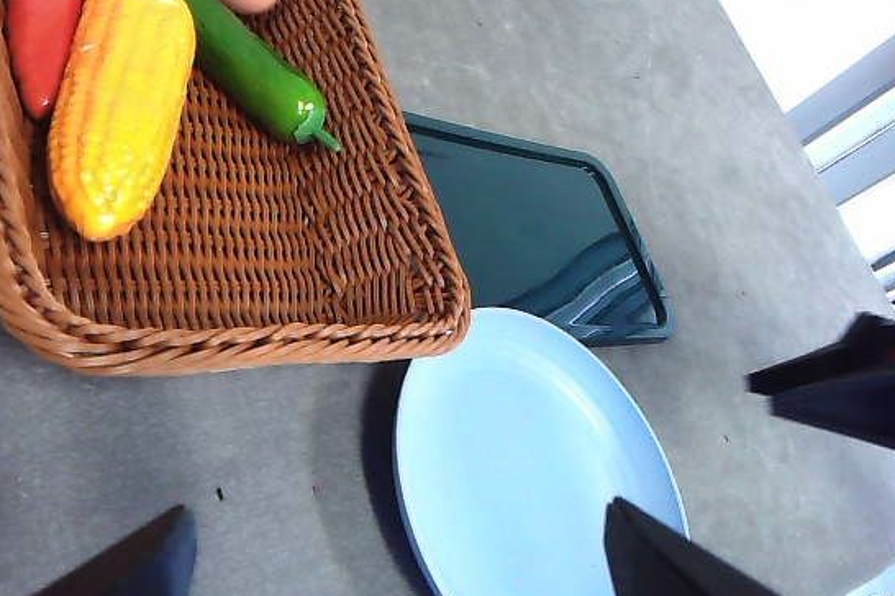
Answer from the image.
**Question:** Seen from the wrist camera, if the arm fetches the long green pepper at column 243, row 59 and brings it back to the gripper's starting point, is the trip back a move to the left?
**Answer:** no

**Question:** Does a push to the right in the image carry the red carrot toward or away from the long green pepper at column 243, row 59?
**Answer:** toward

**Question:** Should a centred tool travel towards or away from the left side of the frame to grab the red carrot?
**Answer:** towards

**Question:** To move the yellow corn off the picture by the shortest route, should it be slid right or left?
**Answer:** left

